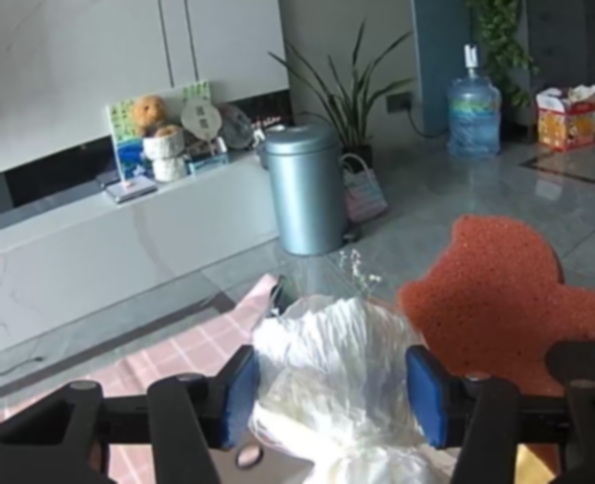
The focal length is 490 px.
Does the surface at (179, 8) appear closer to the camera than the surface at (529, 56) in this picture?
Yes
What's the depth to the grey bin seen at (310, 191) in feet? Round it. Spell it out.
Five feet
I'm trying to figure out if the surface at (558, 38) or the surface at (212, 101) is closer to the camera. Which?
The surface at (212, 101)
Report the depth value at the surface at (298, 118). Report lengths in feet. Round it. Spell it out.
Six feet
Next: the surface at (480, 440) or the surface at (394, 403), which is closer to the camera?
The surface at (480, 440)
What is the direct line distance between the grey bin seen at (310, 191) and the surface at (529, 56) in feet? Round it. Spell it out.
Five feet
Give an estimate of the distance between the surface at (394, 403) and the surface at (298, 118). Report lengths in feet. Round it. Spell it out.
Six feet
